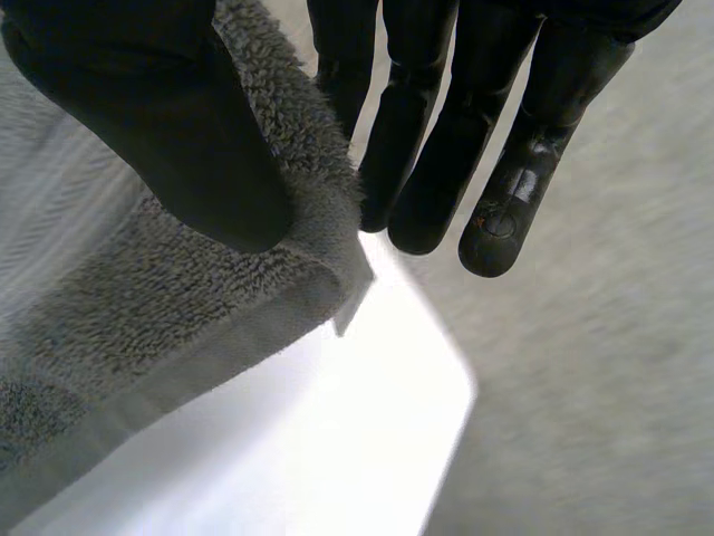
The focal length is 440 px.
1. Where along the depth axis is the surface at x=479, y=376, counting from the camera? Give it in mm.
740 mm
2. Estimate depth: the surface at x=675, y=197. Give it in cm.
54.9 cm
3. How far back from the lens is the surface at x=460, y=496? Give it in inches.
32.4 in
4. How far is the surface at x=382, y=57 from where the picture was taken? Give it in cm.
66.3 cm
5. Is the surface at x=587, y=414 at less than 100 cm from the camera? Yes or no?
yes
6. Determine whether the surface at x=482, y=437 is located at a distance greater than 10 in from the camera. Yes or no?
yes
